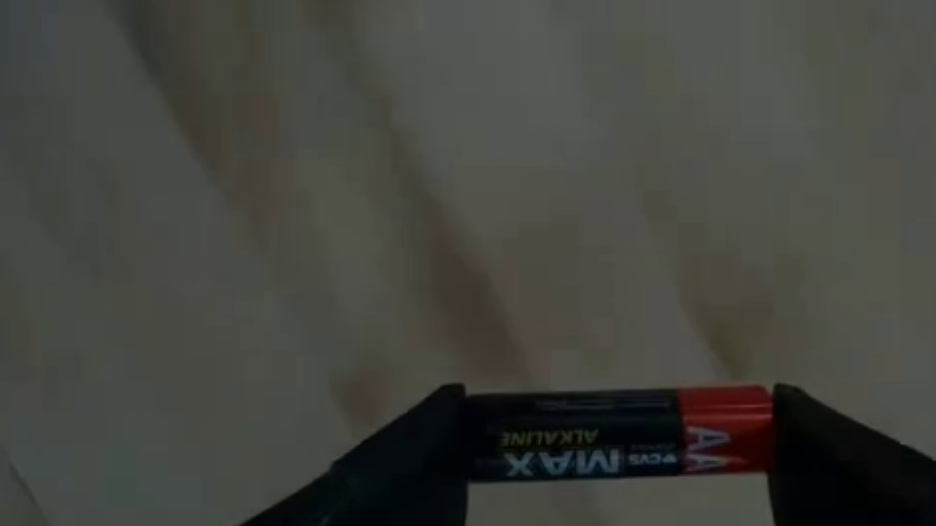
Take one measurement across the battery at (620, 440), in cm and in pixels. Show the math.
True span ≈ 1.3 cm
Opposite edges: (619, 391), (622, 477)
Span in the image = √((622 - 619)² + (477 - 391)²) = 86 px
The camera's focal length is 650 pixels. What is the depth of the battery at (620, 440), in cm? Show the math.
Depth = focal length · true span / span in the image = 650 · 1.3 / 86 = 9.8 cm
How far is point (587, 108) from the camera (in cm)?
15.7
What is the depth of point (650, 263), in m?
0.161
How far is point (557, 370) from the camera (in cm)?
16.7
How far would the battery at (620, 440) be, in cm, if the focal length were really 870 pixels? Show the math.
Depth = focal length · true span / span in the image = 870 · 1.3 / 86 = 13.2 cm
